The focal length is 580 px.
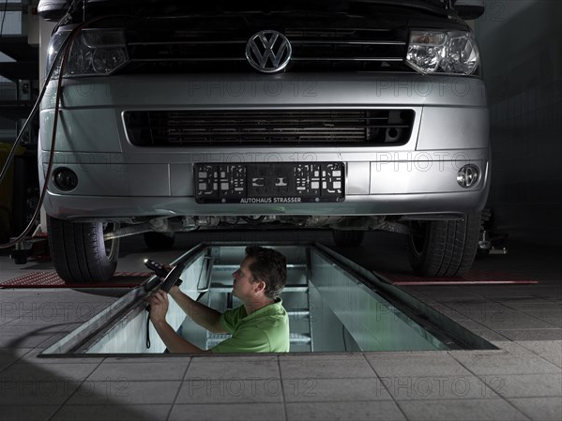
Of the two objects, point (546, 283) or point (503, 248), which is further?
point (503, 248)

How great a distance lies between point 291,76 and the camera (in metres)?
2.21

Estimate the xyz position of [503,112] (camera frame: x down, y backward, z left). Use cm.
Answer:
(-132, -783, -298)

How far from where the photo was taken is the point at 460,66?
240 centimetres

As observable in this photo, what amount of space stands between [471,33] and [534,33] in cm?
515

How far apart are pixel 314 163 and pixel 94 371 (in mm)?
1073

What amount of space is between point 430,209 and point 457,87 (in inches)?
19.6

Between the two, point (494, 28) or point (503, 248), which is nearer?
point (503, 248)

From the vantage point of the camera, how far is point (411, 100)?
2.25 m

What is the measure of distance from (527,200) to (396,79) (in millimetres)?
5405

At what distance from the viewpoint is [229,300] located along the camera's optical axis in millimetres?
6636

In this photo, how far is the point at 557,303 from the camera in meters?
2.84

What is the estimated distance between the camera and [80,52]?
2.32 metres

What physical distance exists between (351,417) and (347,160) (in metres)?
1.07

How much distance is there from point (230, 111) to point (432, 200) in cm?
87

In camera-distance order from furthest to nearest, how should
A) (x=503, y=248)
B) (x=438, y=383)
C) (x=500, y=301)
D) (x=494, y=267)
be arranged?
1. (x=503, y=248)
2. (x=494, y=267)
3. (x=500, y=301)
4. (x=438, y=383)

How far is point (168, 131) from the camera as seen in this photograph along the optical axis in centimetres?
228

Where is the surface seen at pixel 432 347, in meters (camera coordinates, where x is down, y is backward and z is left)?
(0.55, -2.35, -0.61)

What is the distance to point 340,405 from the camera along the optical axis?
4.94 feet

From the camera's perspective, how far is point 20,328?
7.72 feet

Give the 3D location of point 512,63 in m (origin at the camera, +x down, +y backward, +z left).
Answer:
(-1.88, -7.45, -2.96)

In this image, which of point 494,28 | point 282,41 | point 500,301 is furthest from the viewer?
point 494,28

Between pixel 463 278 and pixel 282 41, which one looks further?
pixel 463 278
